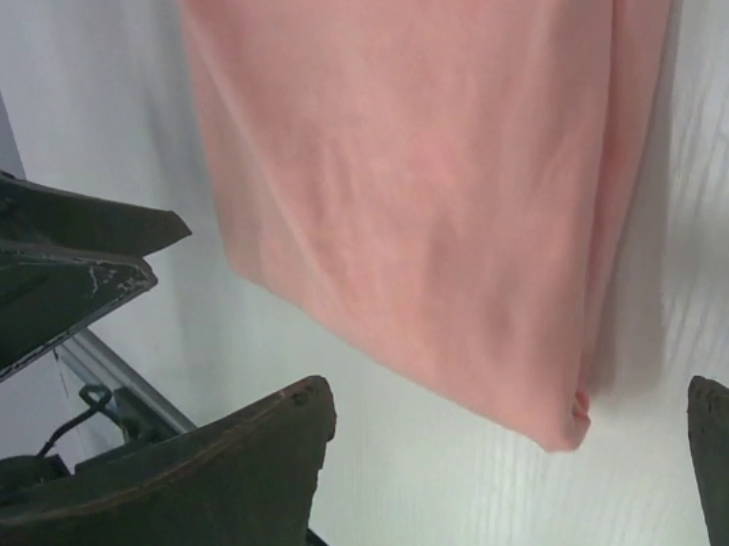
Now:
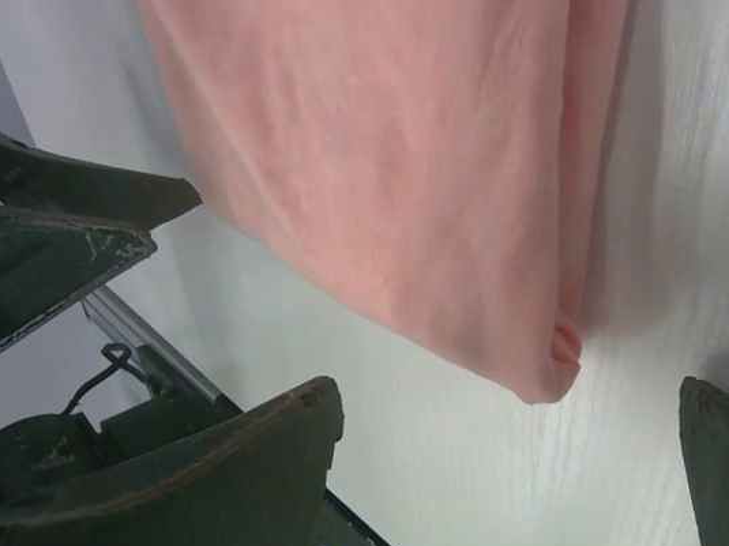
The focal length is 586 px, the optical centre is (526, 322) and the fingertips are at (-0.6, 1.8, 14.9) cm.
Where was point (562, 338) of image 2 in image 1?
[576, 398]
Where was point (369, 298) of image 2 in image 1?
[408, 358]
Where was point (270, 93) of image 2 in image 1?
[325, 177]
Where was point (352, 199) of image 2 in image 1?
[400, 274]
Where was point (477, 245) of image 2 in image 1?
[510, 320]
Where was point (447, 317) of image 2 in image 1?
[483, 378]
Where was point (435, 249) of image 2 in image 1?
[477, 321]
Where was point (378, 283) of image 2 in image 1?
[419, 345]
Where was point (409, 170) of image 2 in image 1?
[458, 257]
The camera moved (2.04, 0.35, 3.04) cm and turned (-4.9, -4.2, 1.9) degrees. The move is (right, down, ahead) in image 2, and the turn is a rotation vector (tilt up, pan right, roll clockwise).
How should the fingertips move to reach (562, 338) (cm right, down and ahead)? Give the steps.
Match in image 1: (576, 398)
Lens distortion: small
Without the rotation = (576, 398) rotated by (4.9, 4.2, -1.9) degrees = (621, 346)
Disparity in x = 621 - 562 = 59 px
Pixels from centre = 621 - 526 = 95 px
Depth = (focal length * move right - pixels from centre * move ahead) / disparity = (586 * 2.04 - 95 * 3.04) / 59 = (1195.44 - 288.8) / 59 = 906.64 / 59 = 15.4 cm
Right of the camera = (x - centre x) * depth / focal length = (562 - 526) * 15.4 / 586 = 0.9 cm
Down from the camera = (y - centre y) * depth / focal length = (338 - 322) * 15.4 / 586 = 0.4 cm
Offset = (right, down, depth) - fingertips = (0.9, 0.4, 15.4) - (-0.6, 1.8, 14.9) = (1.5, -1.4, 0.5) cm
Between the fingers? maybe
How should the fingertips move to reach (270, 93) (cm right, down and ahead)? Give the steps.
Match in image 1: (325, 177)
Lens distortion: small
Without the rotation = (325, 177) rotated by (4.9, 4.2, -1.9) degrees = (362, 133)
Disparity in x = 362 - 270 = 92 px
Pixels from centre = 362 - 526 = -164 px
Depth = (focal length * move right - pixels from centre * move ahead) / disparity = (586 * 2.04 - (-164) * 3.04) / 92 = (1195.44 - (-498.56)) / 92 = 1694 / 92 = 18.4 cm
Right of the camera = (x - centre x) * depth / focal length = (270 - 526) * 18.4 / 586 = -8.0 cm
Down from the camera = (y - centre y) * depth / focal length = (93 - 322) * 18.4 / 586 = -7.2 cm
Offset = (right, down, depth) - fingertips = (-8.0, -7.2, 18.4) - (-0.6, 1.8, 14.9) = (-7.4, -9.0, 3.5) cm
Between the fingers? no
